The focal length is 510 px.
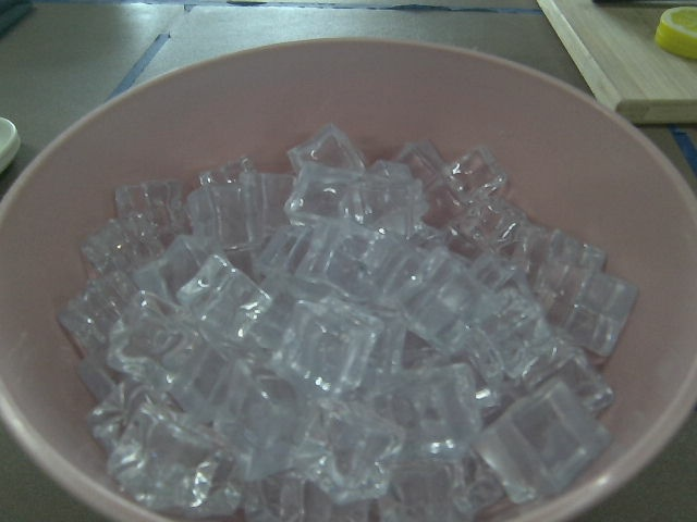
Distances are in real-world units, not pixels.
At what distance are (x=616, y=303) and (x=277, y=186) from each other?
4.92 inches

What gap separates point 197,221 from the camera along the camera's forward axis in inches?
7.47

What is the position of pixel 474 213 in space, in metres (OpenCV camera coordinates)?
(0.051, -0.020, 0.206)

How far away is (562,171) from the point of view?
198 mm

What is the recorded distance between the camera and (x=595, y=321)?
0.157 meters

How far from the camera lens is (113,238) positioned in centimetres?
17.7

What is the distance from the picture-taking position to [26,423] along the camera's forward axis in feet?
0.317

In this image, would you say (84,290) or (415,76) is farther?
(415,76)

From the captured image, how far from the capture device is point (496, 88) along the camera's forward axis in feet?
0.688

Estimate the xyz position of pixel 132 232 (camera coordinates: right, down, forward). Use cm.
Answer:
(-7.8, -1.1, 18.3)

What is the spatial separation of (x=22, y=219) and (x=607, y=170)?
192 millimetres

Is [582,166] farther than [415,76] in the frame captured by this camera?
No

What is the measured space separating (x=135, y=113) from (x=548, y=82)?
0.159m

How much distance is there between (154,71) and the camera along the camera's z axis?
40.7 cm

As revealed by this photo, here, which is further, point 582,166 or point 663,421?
point 582,166

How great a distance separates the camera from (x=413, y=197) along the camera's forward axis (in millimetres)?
200

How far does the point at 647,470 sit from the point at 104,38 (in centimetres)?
50.7
